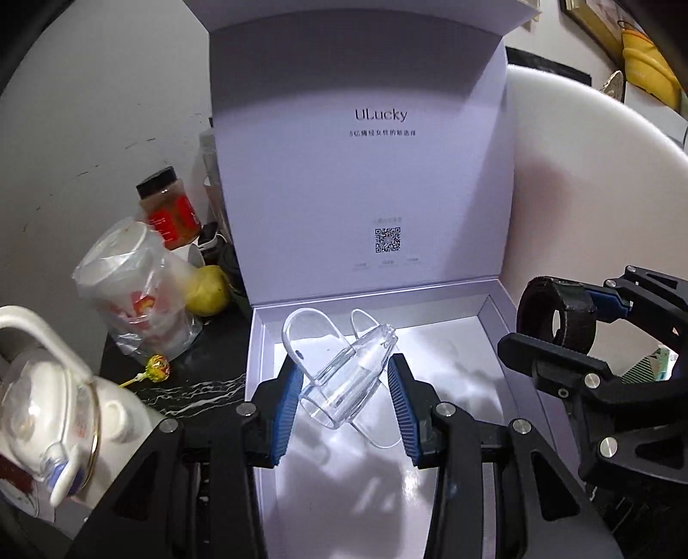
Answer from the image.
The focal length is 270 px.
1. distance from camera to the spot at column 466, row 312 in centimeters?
~24.8 centimeters
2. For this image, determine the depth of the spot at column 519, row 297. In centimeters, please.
~20.7 centimeters
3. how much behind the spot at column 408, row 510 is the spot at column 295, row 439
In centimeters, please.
~4.4 centimeters
